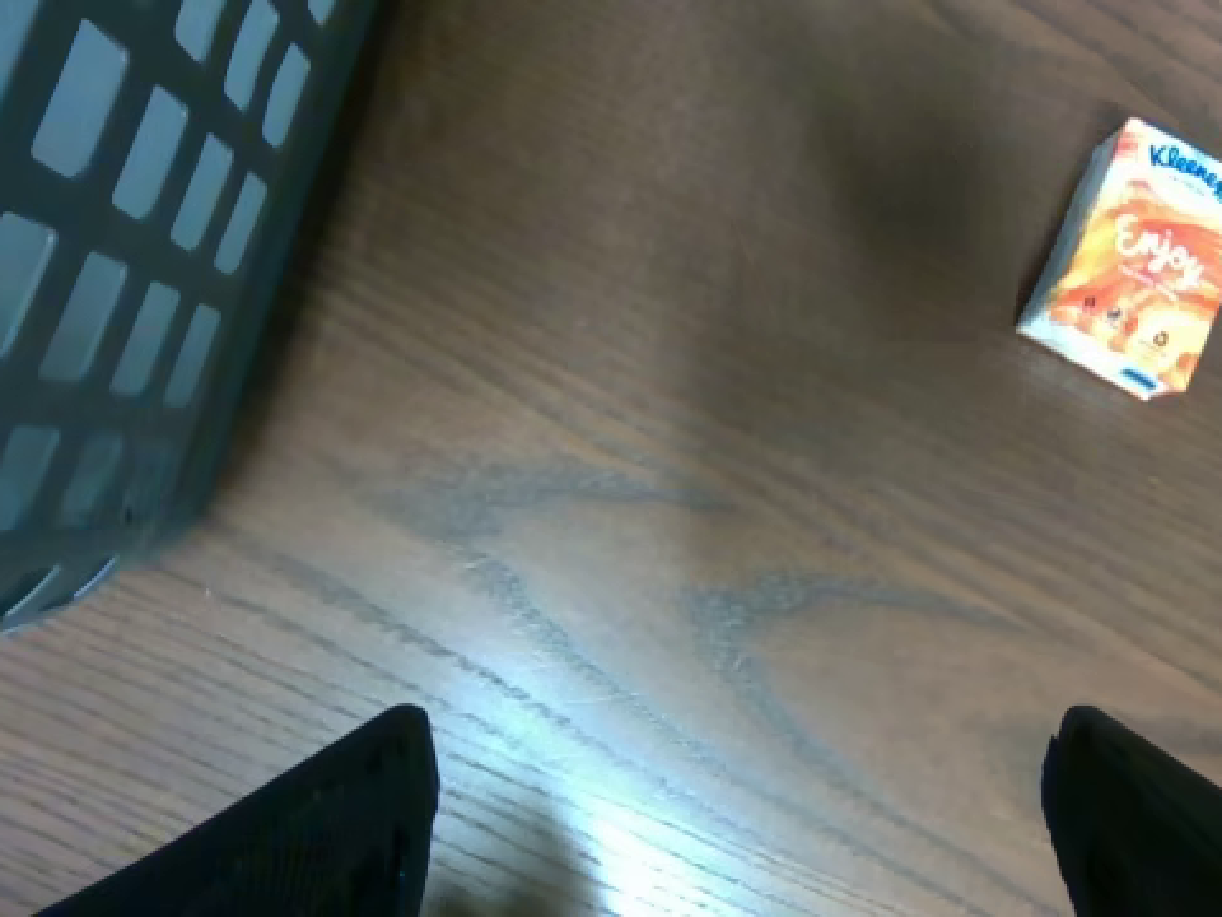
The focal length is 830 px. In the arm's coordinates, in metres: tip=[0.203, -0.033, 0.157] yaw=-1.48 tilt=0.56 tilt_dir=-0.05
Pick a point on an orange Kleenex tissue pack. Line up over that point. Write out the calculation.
Orange Kleenex tissue pack: pixel (1129, 294)
Spot straight below the gripper: (686, 617)
Offset right in the image ≈ 0.132 m
Offset up in the image ≈ 0.099 m
Image right, in the arm's axes = (cos(yaw), sin(yaw)) = (cos(-1.48), sin(-1.48)) = (0.091, -0.996)
Image up, in the arm's axes = (-sin(yaw), cos(yaw)) = (0.996, 0.091)
Move = offset right * image right + offset up * image up = 0.132 * (0.091, -0.996) + 0.099 * (0.996, 0.091) = (0.111, -0.122) m
New position = tip + move = (0.203, -0.033) + (0.111, -0.122) = (0.314, -0.155) m
Distance to move = sqrt(0.111^2 + (-0.122)^2) = 0.165 m
Lined up to begin with (within 0.02 m)? 0.165 >= 0.02, so no
